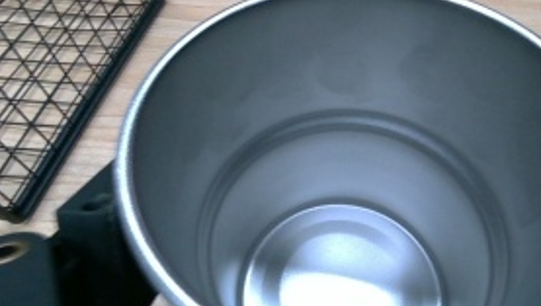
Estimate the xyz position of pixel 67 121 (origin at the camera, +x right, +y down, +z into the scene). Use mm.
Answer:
(-84, -13, 184)

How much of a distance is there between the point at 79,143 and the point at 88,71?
1.76 inches

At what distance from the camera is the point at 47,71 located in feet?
0.690

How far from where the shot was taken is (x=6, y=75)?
211 mm

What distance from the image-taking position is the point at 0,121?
19.0 centimetres

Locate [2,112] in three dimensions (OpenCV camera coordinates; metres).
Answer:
(-0.112, -0.018, 0.189)

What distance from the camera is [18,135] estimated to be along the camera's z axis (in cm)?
18.7

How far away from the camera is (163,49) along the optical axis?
0.700ft

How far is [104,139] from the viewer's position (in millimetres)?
182

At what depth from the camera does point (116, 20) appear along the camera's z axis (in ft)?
0.759

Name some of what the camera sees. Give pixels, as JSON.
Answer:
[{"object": "steel cup", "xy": [368, 178]}, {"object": "thin black wire basket", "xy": [6, 53]}]

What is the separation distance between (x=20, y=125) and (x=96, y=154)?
41 mm

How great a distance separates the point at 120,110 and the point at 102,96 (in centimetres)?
1.2

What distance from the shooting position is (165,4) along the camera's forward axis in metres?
0.237
